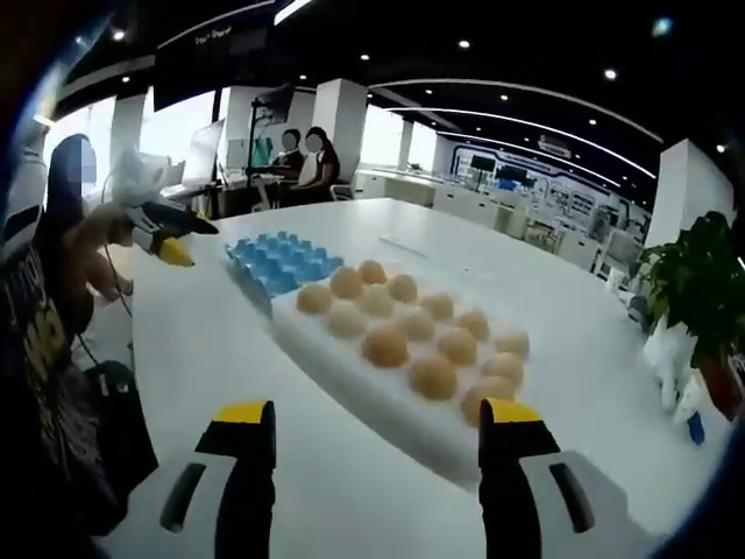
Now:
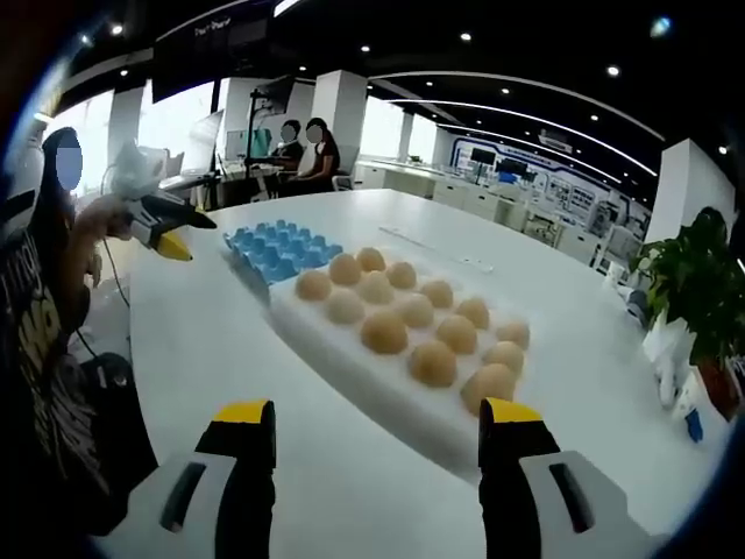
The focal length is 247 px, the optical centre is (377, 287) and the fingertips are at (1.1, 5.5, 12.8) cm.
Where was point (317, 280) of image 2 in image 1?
[318, 294]
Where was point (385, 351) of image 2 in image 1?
[386, 364]
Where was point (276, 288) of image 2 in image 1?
[278, 301]
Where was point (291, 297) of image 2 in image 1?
[293, 310]
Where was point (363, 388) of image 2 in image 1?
[364, 400]
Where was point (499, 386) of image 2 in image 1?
[499, 394]
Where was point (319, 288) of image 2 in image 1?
[320, 301]
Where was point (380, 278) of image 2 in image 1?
[380, 291]
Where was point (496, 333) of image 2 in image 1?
[496, 344]
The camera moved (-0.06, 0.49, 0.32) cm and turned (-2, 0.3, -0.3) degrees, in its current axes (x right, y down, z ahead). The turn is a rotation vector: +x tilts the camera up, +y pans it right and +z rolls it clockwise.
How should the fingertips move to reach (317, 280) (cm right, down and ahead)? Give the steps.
Match in image 1: (318, 294)
Lens distortion: small
Corrected for the turn = (318, 294) rotated by (2, -0.3, 0.3) degrees = (317, 285)
Parallax in y = 285 - 280 = 5 px, too small to triangulate
Estimated depth ≈ 26.0 cm
Right of the camera = (x - centre x) * depth / focal length = (317 - 377) * 26.0 / 247 = -6.3 cm
Down from the camera = (y - centre y) * depth / focal length = (280 - 287) * 26.0 / 247 = -0.7 cm
Offset = (right, down, depth) - fingertips = (-6.3, -0.7, 26.0) - (1.1, 5.5, 12.8) = (-7.4, -6.2, 13.2) cm
Between the fingers? no
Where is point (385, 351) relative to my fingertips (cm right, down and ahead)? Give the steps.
Match in image 1: (386, 364)
Lens distortion: small
Corrected for the turn = (386, 364) rotated by (2, -0.3, 0.3) degrees = (384, 355)
Parallax in y = 355 - 351 = 4 px, too small to triangulate
Estimated depth ≈ 20.5 cm
Right of the camera ≈ 0.8 cm
Down from the camera ≈ 5.4 cm
Offset = (right, down, depth) - fingertips = (0.8, 5.4, 20.5) - (1.1, 5.5, 12.8) = (-0.3, -0.1, 7.7) cm
Between the fingers? no
